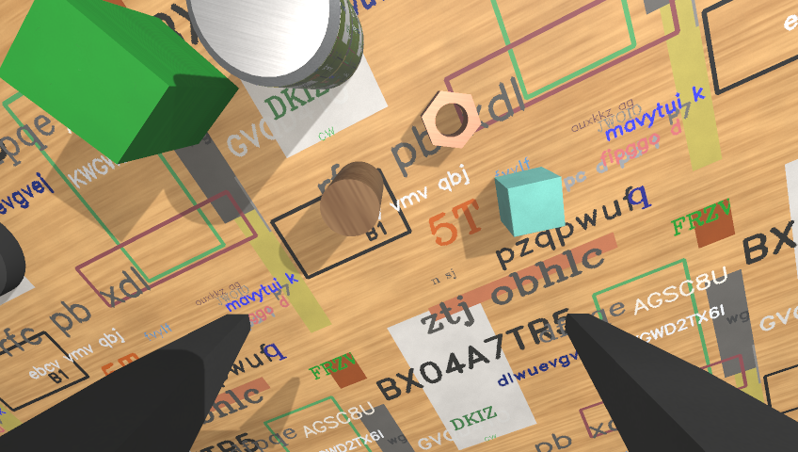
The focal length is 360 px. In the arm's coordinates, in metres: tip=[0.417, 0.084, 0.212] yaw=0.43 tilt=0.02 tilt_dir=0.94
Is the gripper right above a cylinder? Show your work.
Cylinder: pixel (353, 200)
Going straight down, the gripper lands at: (401, 183)
Offset right in the image ≈ -0.033 m
Offset up in the image ≈ 0.005 m (measured in the arm's xy plane; from this camera angle, the point appears below the landing spot)
Image right, in the arm's axes = (cos(yaw), sin(yaw)) = (cos(0.43), sin(0.43)) = (0.909, 0.417)
Image up, in the arm's axes = (-sin(yaw), cos(yaw)) = (-0.417, 0.909)
Move = offset right × image right + offset up × image up = -0.033 × (0.909, 0.417) + 0.005 × (-0.417, 0.909) = (-0.032, -0.009) m
Goal = tip + move = (0.417, 0.084) + (-0.032, -0.009) = (0.385, 0.075) m
Distance to move = √((-0.032)² + (-0.009)²) = 0.033 m
Lined up (within 0.02 m)? 0.033 ≥ 0.02, so no
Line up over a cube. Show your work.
Cube: pixel (530, 201)
Going straight down, the gripper lands at: (401, 183)
Offset right in the image ≈ 0.095 m
Offset up in the image ≈ -0.005 m
Image right, in the arm's axes = (cos(yaw), sin(yaw)) = (cos(0.43), sin(0.43)) = (0.909, 0.417)
Image up, in the arm's axes = (-sin(yaw), cos(yaw)) = (-0.417, 0.909)
Move = offset right × image right + offset up × image up = 0.095 × (0.909, 0.417) + (-0.005) × (-0.417, 0.909) = (0.088, 0.035) m
Goal = tip + move = (0.417, 0.084) + (0.088, 0.035) = (0.505, 0.119) m
Distance to move = √(0.088² + 0.035²) = 0.095 m
Lined up to begin with (within 0.02 m)? 0.095 ≥ 0.02, so no
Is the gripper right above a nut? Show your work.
Nut: pixel (467, 123)
Going straight down, the gripper lands at: (401, 183)
Offset right in the image ≈ 0.049 m
Offset up in the image ≈ 0.049 m
Image right, in the arm's axes = (cos(yaw), sin(yaw)) = (cos(0.43), sin(0.43)) = (0.909, 0.417)
Image up, in the arm's axes = (-sin(yaw), cos(yaw)) = (-0.417, 0.909)
Move = offset right × image right + offset up × image up = 0.049 × (0.909, 0.417) + 0.049 × (-0.417, 0.909) = (0.024, 0.065) m
Goal = tip + move = (0.417, 0.084) + (0.024, 0.065) = (0.441, 0.149) m
Distance to move = √(0.024² + 0.065²) = 0.069 m
Lined up (within 0.02 m)? 0.069 ≥ 0.02, so no
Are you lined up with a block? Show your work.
Block: pixel (116, 77)
Going straight down, the gripper lands at: (401, 183)
Offset right in the image ≈ -0.151 m
Offset up in the image ≈ 0.081 m
Image right, in the arm's axes = (cos(yaw), sin(yaw)) = (cos(0.43), sin(0.43)) = (0.909, 0.417)
Image up, in the arm's axes = (-sin(yaw), cos(yaw)) = (-0.417, 0.909)
Move = offset right × image right + offset up × image up = -0.151 × (0.909, 0.417) + 0.081 × (-0.417, 0.909) = (-0.171, 0.011) m
Goal = tip + move = (0.417, 0.084) + (-0.171, 0.011) = (0.246, 0.095) m
Distance to move = √((-0.171)² + 0.011²) = 0.171 m
Lined up (within 0.02 m)? 0.171 ≥ 0.02, so no
